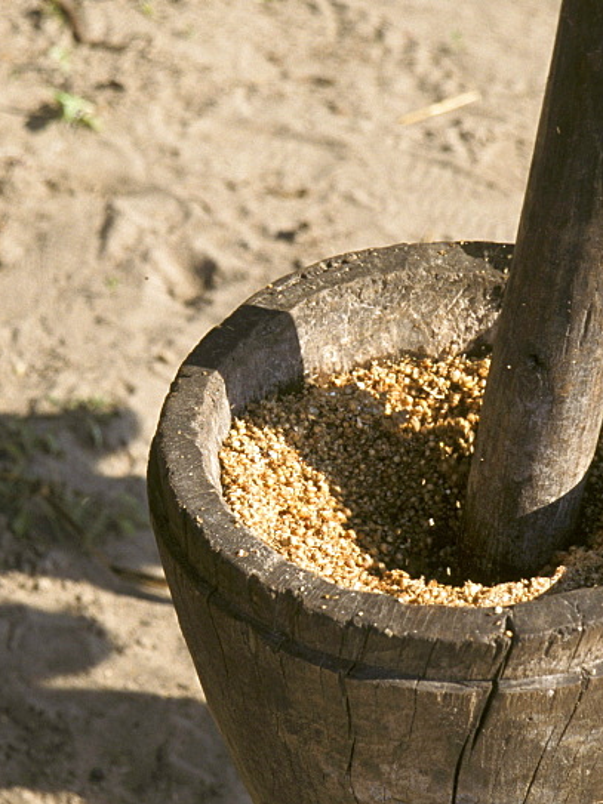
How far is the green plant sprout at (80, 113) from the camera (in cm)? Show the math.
Edge pixels: (55, 93), (99, 129)
Physical size: about 19.5 cm
Size in pixels = sqrt((99 - 55)^2 + (129 - 93)^2) = 57 px
Focal length: about 1350 px
Depth = focal length * physical size / size in pixels = 1350 * 19.5 / 57 = 461.8 cm
